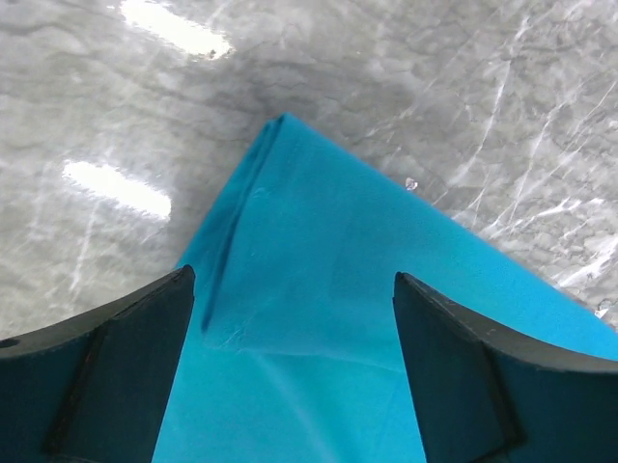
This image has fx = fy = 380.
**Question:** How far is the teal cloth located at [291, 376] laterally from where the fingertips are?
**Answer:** left: 0.4 cm

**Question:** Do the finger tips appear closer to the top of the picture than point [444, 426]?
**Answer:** yes

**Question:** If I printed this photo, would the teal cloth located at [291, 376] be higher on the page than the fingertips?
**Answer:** no

